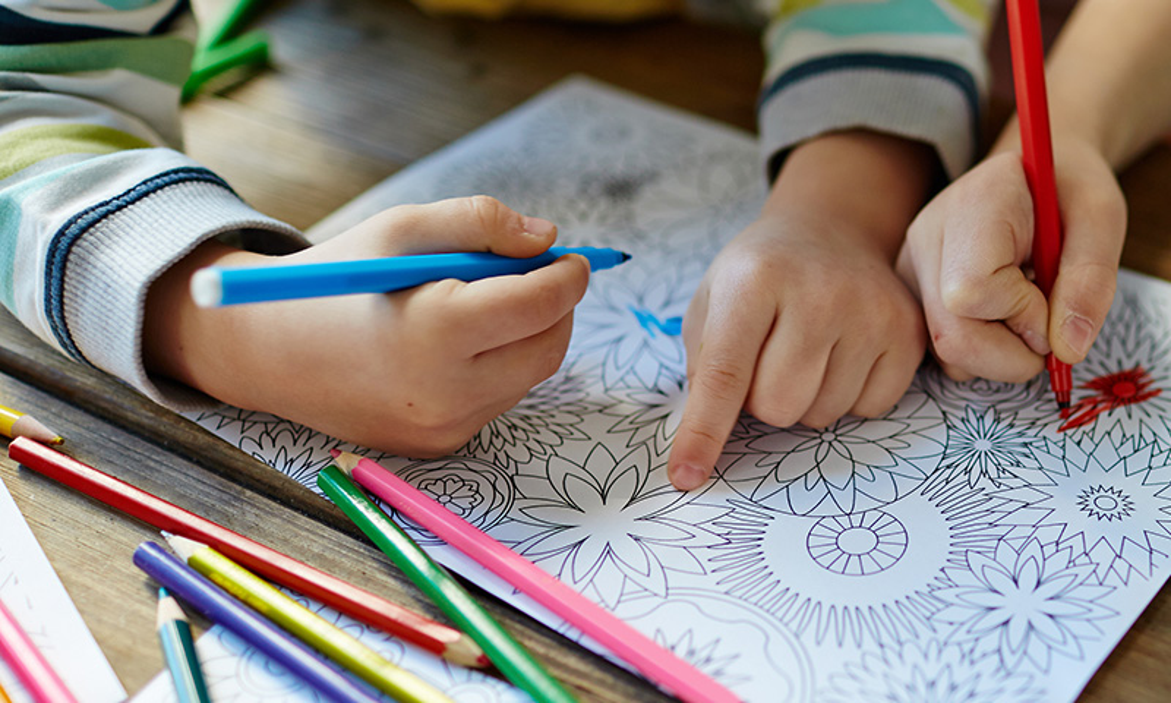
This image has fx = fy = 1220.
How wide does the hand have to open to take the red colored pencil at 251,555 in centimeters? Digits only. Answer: 0.7
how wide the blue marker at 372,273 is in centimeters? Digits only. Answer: 0.8
